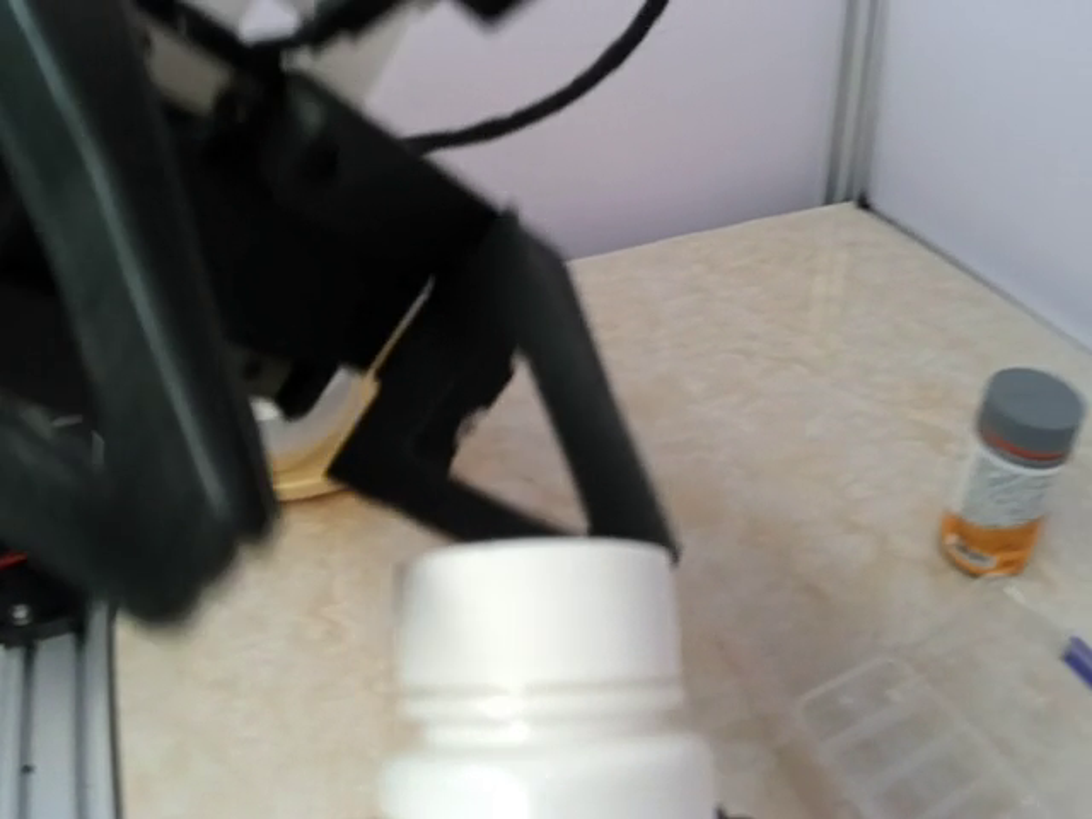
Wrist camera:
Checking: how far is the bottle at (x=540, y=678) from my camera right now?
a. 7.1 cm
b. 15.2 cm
a. 7.1 cm
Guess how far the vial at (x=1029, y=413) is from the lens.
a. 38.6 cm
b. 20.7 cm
a. 38.6 cm
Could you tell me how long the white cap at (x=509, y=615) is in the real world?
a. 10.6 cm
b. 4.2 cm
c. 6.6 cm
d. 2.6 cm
d. 2.6 cm
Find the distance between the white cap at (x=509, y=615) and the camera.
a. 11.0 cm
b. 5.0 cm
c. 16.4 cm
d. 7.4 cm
d. 7.4 cm
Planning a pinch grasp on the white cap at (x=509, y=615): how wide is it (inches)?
0.5 in
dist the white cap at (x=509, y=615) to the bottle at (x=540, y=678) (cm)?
0.6 cm
